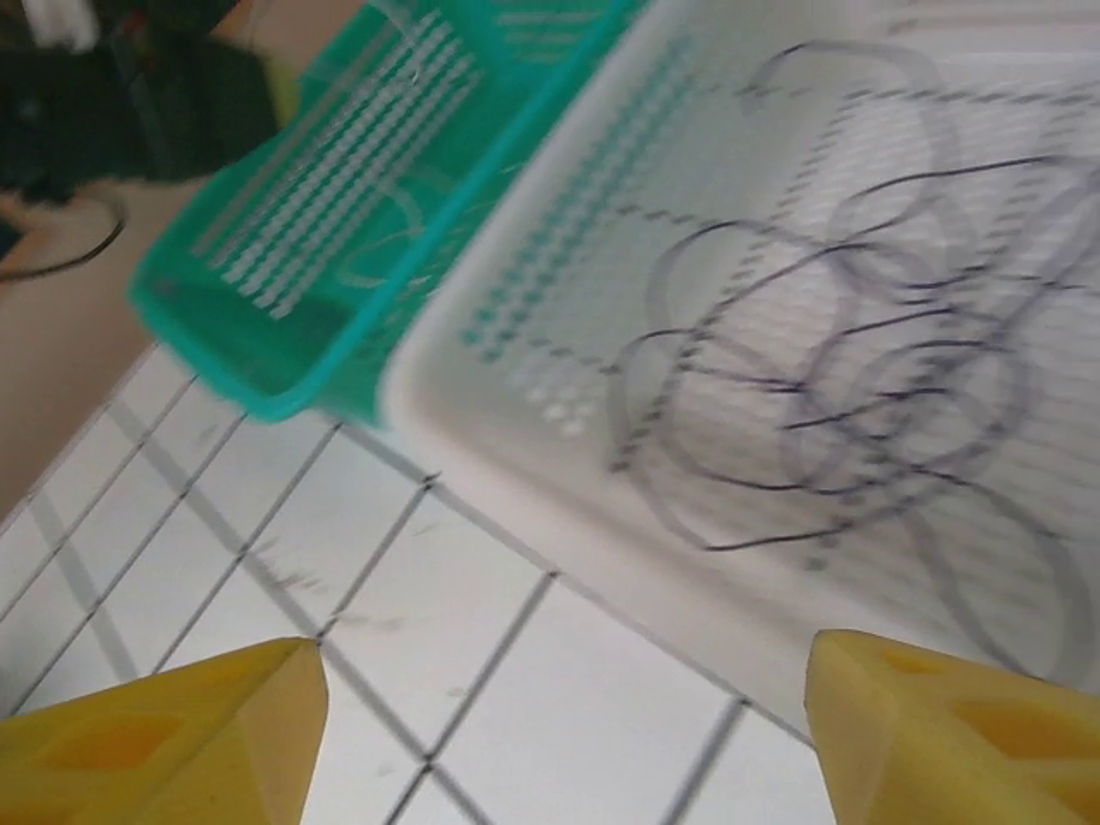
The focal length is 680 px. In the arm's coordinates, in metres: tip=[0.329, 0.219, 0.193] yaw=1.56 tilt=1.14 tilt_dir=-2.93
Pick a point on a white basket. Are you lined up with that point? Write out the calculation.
White basket: at (605, 451)
Where the gripper would land if it went straight down: (802, 804)
Offset right in the picture ≈ -0.057 m
Offset up in the picture ≈ 0.149 m
Picture right, in the arm's axes = (cos(yaw), sin(yaw)) = (cos(1.56), sin(1.56)) = (0.011, 1.000)
Picture up, in the arm's axes = (-sin(yaw), cos(yaw)) = (-1.000, 0.011)
Move = offset right × picture right + offset up × picture up = -0.057 × (0.011, 1.000) + 0.149 × (-1.000, 0.011) = (-0.150, -0.055) m
Goal = tip + move = (0.329, 0.219) + (-0.150, -0.055) = (0.179, 0.164) m
Length of the move = √((-0.150)² + (-0.055)²) = 0.160 m
Lined up (within 0.02 m)? 0.160 ≥ 0.02, so no
